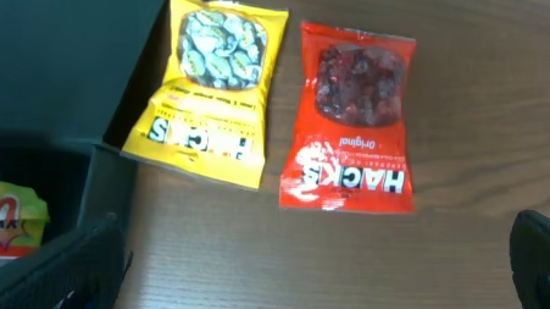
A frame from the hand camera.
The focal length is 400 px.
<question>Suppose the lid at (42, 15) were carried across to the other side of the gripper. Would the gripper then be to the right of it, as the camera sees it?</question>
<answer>no</answer>
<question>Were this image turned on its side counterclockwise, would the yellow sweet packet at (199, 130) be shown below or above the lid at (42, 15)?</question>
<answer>above</answer>
